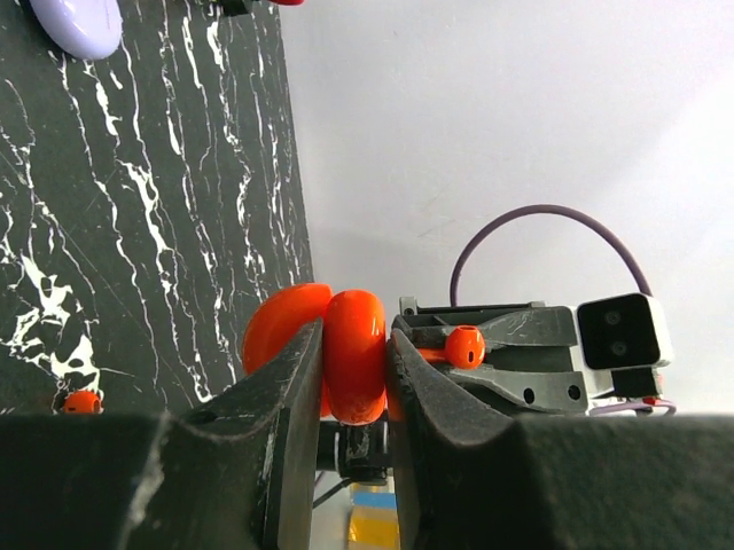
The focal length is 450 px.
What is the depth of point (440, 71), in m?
0.637
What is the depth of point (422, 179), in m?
0.696
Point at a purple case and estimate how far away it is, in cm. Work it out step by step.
Position in the image: (85, 28)
Endpoints: (45, 29), (120, 29)
Apparent size = 120 − 45 = 75 px
True size ≈ 3.8 cm
Distance from the camera = focal length × true size / apparent size = 450 × 3.8 / 75 = 22.8 cm
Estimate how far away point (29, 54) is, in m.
0.207
